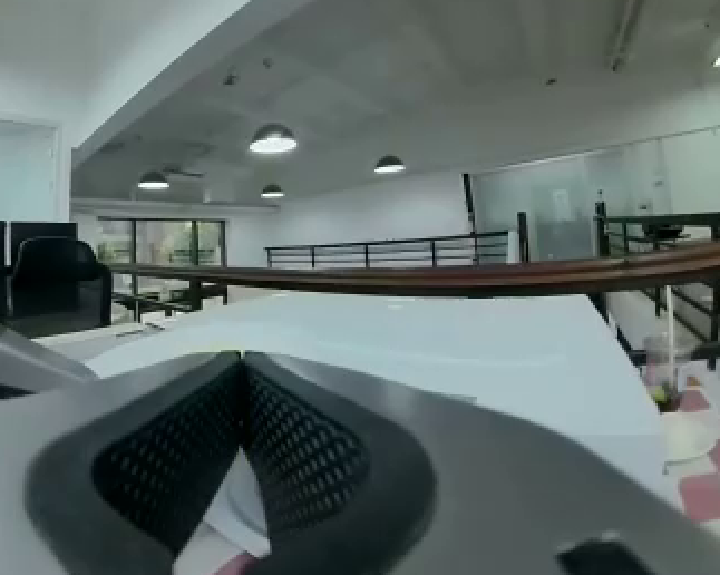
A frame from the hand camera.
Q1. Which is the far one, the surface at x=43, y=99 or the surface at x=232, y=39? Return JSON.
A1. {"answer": "surface at x=43, y=99"}

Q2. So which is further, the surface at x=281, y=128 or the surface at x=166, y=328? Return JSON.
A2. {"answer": "surface at x=281, y=128"}

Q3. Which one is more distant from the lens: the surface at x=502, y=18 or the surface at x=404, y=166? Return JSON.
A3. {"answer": "surface at x=404, y=166"}

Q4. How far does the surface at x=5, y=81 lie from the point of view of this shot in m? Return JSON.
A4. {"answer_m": 1.46}

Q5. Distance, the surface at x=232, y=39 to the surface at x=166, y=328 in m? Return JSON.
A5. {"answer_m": 1.57}

